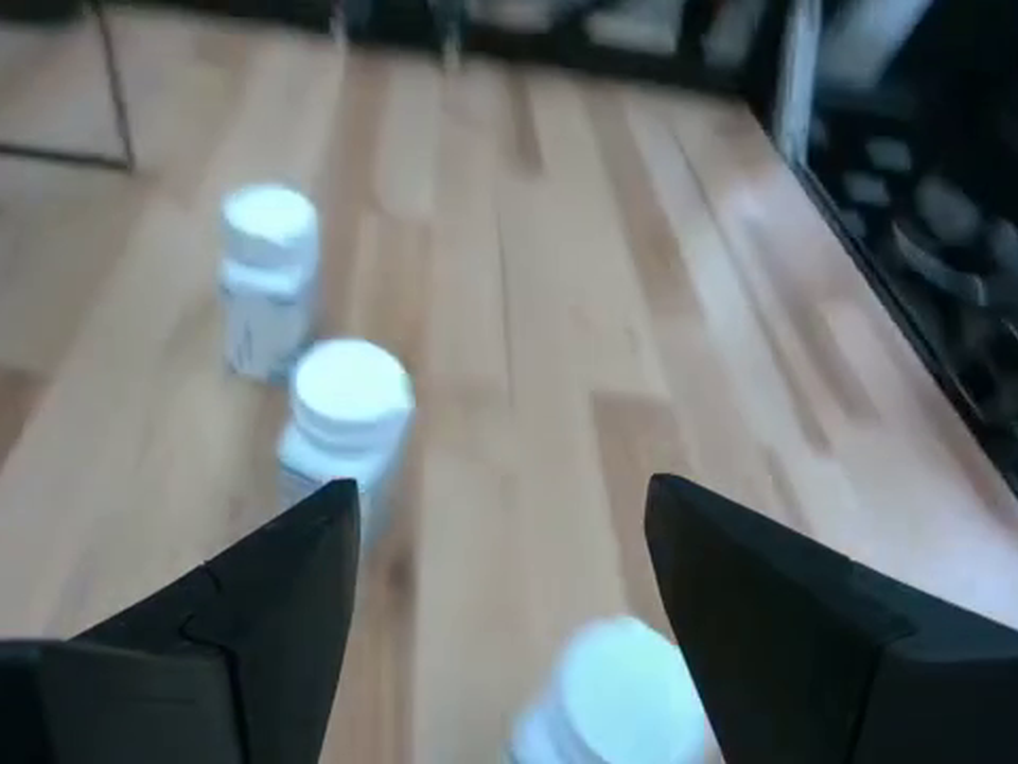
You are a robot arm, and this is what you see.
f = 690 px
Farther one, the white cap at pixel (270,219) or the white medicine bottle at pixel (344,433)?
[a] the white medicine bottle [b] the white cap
b

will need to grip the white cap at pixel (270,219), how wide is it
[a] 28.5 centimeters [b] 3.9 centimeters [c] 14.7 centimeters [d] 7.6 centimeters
b

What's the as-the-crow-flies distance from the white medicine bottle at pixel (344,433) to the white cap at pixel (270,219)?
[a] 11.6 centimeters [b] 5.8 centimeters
a

